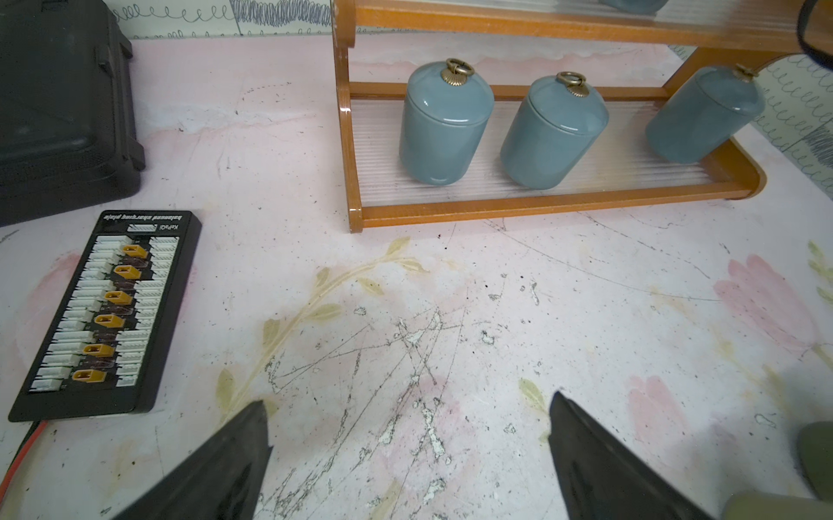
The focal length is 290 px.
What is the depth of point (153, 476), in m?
0.183
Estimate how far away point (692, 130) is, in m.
0.333
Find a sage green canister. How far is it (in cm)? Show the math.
Pixel: (718, 100)
Endpoints: (683, 84), (726, 140)
Apparent span = sqrt((726 - 683)^2 + (140 - 84)^2) = 71 px
True span: about 7.7 cm
Depth = focal length * true span / apparent span = 290 * 7.7 / 71 = 31.5 cm
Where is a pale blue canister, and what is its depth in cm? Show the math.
Pixel: (449, 100)
Endpoints: (404, 106), (481, 136)
Apparent span = sqrt((481 - 404)^2 + (136 - 106)^2) = 83 px
True span: about 6.9 cm
Depth = focal length * true span / apparent span = 290 * 6.9 / 83 = 24.1 cm
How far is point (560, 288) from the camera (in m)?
0.285
